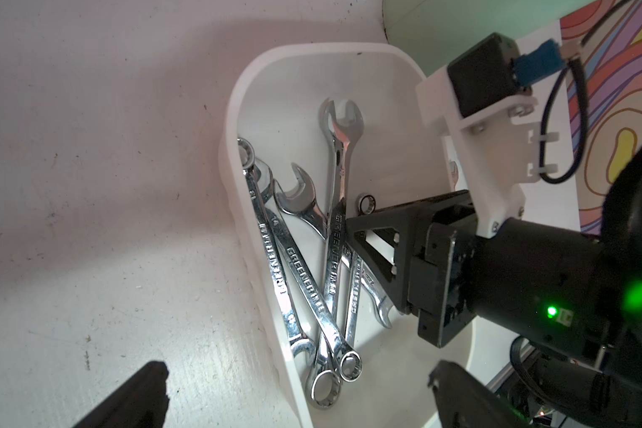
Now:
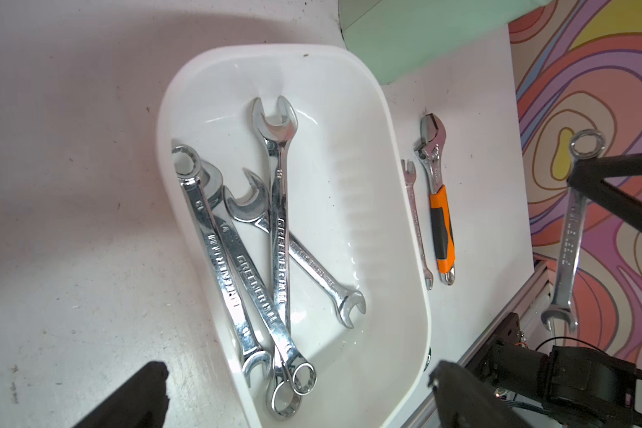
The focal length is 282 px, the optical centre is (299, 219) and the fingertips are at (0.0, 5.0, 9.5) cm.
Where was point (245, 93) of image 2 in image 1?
[298, 91]
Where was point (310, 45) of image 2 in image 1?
[363, 44]
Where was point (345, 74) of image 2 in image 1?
[398, 73]
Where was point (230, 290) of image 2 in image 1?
[277, 277]
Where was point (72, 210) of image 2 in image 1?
[139, 198]
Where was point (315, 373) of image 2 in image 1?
[360, 362]
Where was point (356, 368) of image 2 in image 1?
[395, 368]
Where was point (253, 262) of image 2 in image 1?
[301, 254]
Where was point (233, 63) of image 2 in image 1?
[292, 60]
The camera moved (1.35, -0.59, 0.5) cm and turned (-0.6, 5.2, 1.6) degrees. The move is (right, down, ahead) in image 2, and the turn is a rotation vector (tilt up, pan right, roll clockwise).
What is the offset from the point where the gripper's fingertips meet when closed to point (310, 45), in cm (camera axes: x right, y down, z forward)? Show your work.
Same point in image 1: (363, 44)
Lens distortion: small
Without the rotation = (363, 44) rotated by (0.6, -5.2, -1.6) degrees = (332, 41)
Parallax in x = 332 − 310 = 22 px
Pixels from centre = 332 − 299 = 33 px
Depth = (focal length × move right − pixels from centre × move ahead) ÷ parallax = (282 × 1.35 − 33 × 0.5) ÷ 22 = (380.7 − 16.5) ÷ 22 = 364.2 ÷ 22 = 16.6 cm
Right of the camera ≈ 0.6 cm
Down from the camera ≈ -9.6 cm
From the fingertips = (right, down, depth) − fingertips = (0.6, -9.6, 16.6) − (0.0, 5.0, 9.5) = (0.6, -14.6, 7.1) cm
Between the fingers? no
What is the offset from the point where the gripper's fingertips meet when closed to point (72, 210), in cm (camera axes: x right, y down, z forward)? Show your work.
Same point in image 1: (139, 198)
Lens distortion: small
Without the rotation = (139, 198) rotated by (0.6, -5.2, -1.6) degrees = (102, 199)
Parallax in x = 102 − 72 = 30 px
Pixels from centre = 102 − 299 = -197 px
Depth = (focal length × move right − pixels from centre × move ahead) ÷ parallax = (282 × 1.35 − (-197) × 0.5) ÷ 30 = (380.7 − (-98.5)) ÷ 30 = 479.2 ÷ 30 = 16.0 cm
Right of the camera = (x − centre x) × depth ÷ focal length = (72 − 299) × 16.0 ÷ 282 = -12.9 cm
Down from the camera = (y − centre y) × depth ÷ focal length = (210 − 219) × 16.0 ÷ 282 = -0.5 cm
From the fingertips = (right, down, depth) − fingertips = (-12.9, -0.5, 16.0) − (0.0, 5.0, 9.5) = (-12.9, -5.5, 6.5) cm
Between the fingers? no
